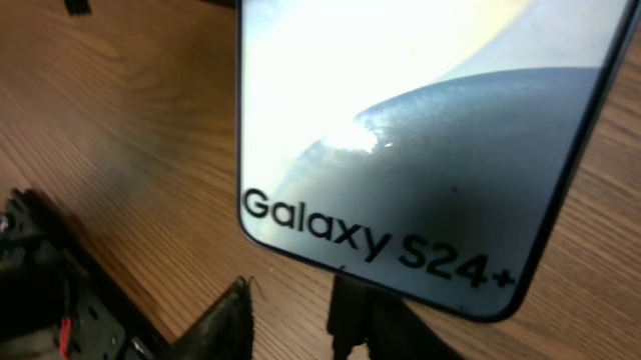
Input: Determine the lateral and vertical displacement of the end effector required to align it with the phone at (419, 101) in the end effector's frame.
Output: 1 inch right and 2 inches up
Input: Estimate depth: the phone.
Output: 3 inches
